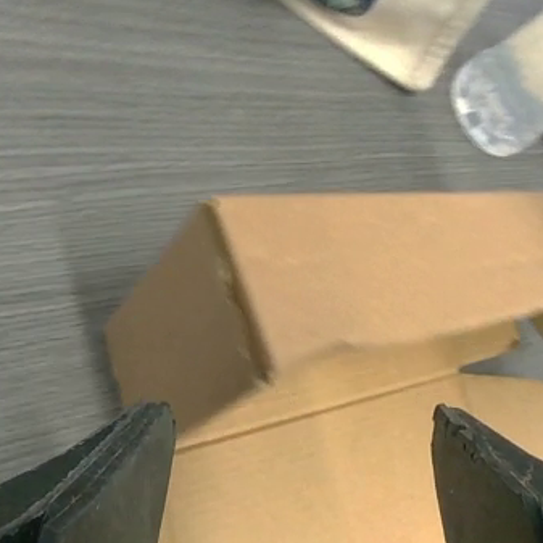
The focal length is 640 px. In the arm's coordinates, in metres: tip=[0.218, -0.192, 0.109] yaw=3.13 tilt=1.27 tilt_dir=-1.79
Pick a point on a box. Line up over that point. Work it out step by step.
Box: at (302, 329)
Spot straight below the gripper: (151, 468)
Offset right in the picture ~ 0.001 m
Offset up in the picture ~ 0.024 m
Picture right, in the arm's axes = (cos(yaw), sin(yaw)) = (cos(3.13), sin(3.13)) = (-1.000, 0.012)
Picture up, in the arm's axes = (-sin(yaw), cos(yaw)) = (-0.012, -1.000)
Move = offset right * picture right + offset up * picture up = 0.001 * (-1.000, 0.012) + 0.024 * (-0.012, -1.000) = (-0.001, -0.024) m
New position = tip + move = (0.218, -0.192) + (-0.001, -0.024) = (0.217, -0.216) m
Distance to move = sqrt((-0.001)**2 + (-0.024)**2) = 0.024 m
Lined up to begin with (within 0.02 m)? 0.024 >= 0.02, so no
